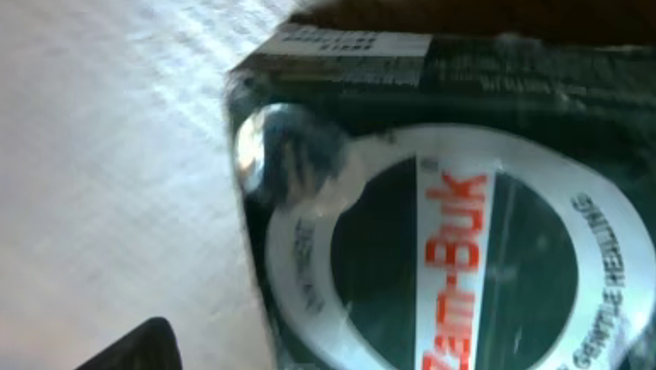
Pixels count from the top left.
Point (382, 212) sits 69 millimetres from the camera.
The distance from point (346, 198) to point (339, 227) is 4 millimetres.
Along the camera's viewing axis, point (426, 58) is 72 millimetres out.
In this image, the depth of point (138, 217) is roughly 122 millimetres.
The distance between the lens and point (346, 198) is 69 millimetres.
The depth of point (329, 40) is 80 millimetres.
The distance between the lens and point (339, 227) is 71 millimetres.
